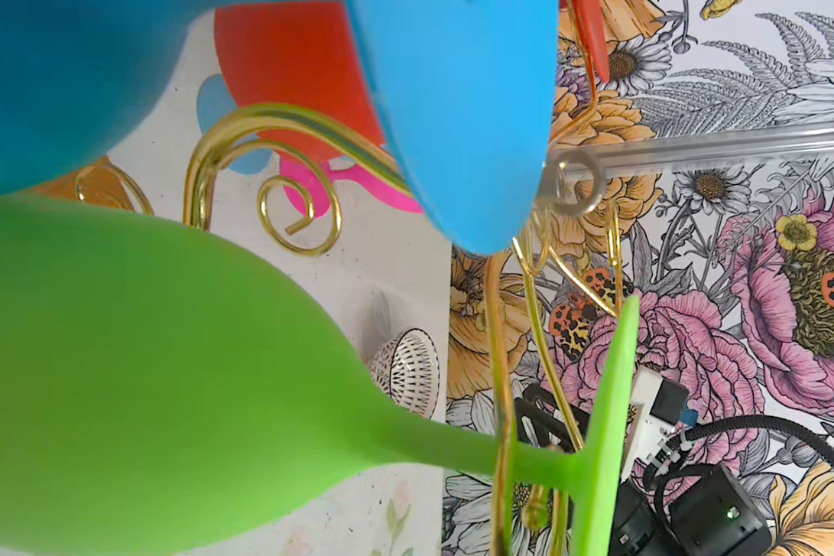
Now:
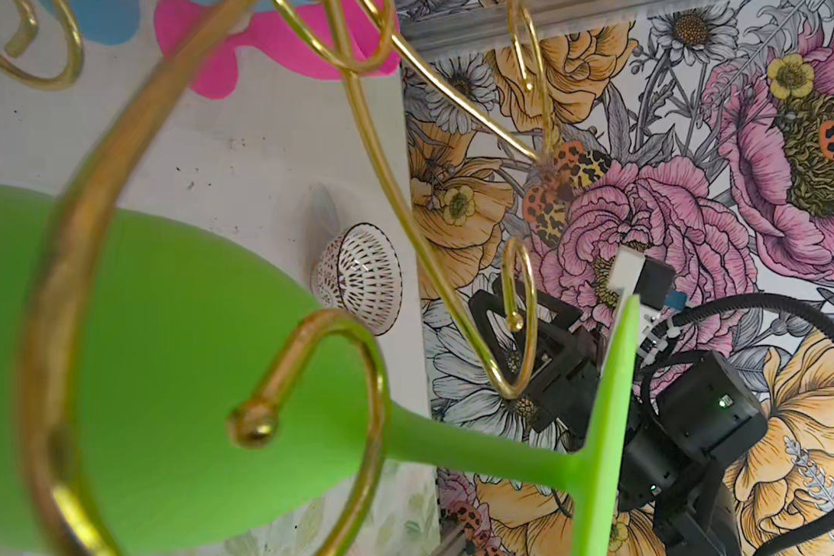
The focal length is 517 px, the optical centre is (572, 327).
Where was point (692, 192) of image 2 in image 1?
[706, 323]
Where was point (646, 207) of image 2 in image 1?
[663, 332]
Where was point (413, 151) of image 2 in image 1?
[454, 263]
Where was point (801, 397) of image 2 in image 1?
[806, 528]
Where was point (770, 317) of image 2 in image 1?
[777, 446]
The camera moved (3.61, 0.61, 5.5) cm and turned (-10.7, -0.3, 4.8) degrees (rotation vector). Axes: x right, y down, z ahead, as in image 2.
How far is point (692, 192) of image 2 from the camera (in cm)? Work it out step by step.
Match in image 1: (706, 323)
Lens distortion: small, but non-square pixels can throw off triangulation
Depth by eye ≈ 75.1 cm
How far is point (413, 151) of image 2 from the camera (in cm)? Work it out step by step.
Match in image 1: (454, 263)
Lens distortion: small, but non-square pixels can throw off triangulation
Depth by eye ≈ 84.4 cm
